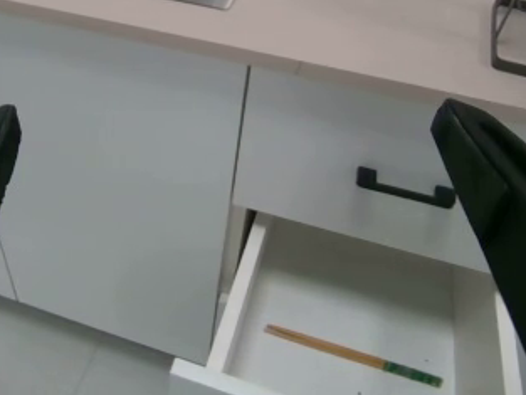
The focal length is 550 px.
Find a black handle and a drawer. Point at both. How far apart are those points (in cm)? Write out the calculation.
Black handle: at (441, 199), depth: about 58.0 cm
Drawer: at (378, 300), depth: about 81.4 cm
Offset across the image: about 16.8 cm
Depth offset = 81.4 - 58.0 = 23.4 cm
Total distance = sqrt(offset across the image^2 + depth offset^2) = sqrt(16.8^2 + 23.4^2) = 28.8 cm
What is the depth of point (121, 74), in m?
0.621
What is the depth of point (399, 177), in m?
0.600
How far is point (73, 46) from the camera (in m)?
0.615
